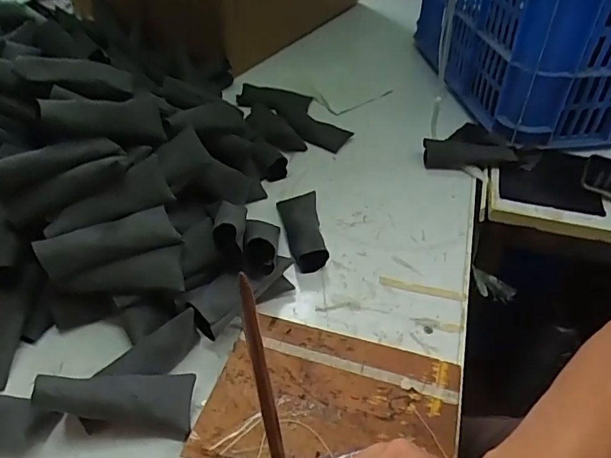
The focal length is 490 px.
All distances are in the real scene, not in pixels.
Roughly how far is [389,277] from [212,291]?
0.551 ft

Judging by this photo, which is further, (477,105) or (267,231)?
(477,105)

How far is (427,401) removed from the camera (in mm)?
363

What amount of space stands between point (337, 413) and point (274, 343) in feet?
0.252

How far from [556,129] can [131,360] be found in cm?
53.0

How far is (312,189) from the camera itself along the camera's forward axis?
54.7cm

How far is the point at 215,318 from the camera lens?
39.5 centimetres

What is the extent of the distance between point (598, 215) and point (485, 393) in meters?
0.440

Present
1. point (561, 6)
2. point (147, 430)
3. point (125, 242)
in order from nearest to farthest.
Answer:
1. point (147, 430)
2. point (125, 242)
3. point (561, 6)

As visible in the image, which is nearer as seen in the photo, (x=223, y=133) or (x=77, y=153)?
(x=77, y=153)

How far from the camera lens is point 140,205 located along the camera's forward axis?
0.428m

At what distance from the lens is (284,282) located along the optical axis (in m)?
0.447

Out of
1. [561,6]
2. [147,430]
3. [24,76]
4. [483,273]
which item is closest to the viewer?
[147,430]

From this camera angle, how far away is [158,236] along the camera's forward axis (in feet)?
1.341

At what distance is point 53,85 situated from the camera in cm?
44.8

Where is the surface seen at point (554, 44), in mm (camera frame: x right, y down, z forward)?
(265, -196, 523)

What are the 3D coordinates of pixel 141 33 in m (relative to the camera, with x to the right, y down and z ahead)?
(-0.265, -0.315, 0.792)

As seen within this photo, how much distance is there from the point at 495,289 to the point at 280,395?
1.118 ft

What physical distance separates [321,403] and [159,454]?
0.389ft

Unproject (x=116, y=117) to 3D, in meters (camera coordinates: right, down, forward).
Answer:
(-0.171, -0.101, 0.445)

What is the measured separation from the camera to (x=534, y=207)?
0.532m

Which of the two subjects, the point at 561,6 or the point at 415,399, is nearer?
the point at 415,399

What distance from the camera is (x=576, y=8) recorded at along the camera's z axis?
1.615ft
